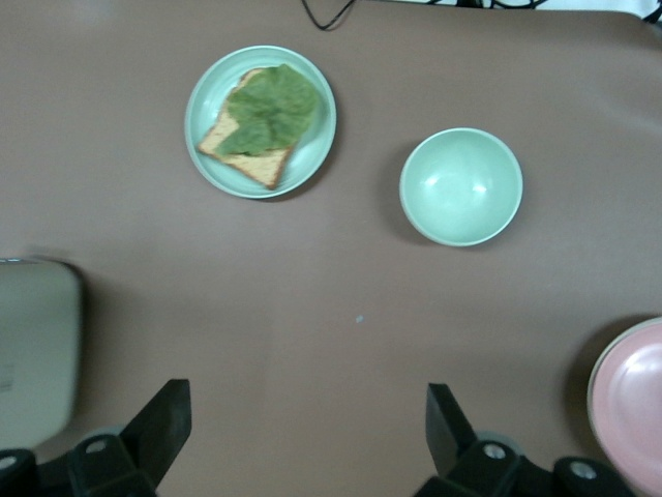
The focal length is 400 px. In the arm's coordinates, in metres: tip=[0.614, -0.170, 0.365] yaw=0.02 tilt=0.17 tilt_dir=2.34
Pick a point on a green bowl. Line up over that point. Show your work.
Green bowl: at (460, 178)
Going straight down, the gripper lands at: (359, 311)
Error right in the picture ≈ 0.129 m
Error up in the picture ≈ 0.164 m
Picture right, in the arm's axes = (cos(yaw), sin(yaw)) = (cos(0.02), sin(0.02)) = (1.000, 0.020)
Picture up, in the arm's axes = (-sin(yaw), cos(yaw)) = (-0.020, 1.000)
Move = error right · picture right + error up · picture up = 0.129 · (1.000, 0.020) + 0.164 · (-0.020, 1.000) = (0.126, 0.167) m
Target = tip + move = (0.614, -0.170) + (0.126, 0.167) = (0.740, -0.003) m
Length of the move = √(0.126² + 0.167²) = 0.209 m
Already lined up (within 0.02 m)? 0.209 ≥ 0.02, so no
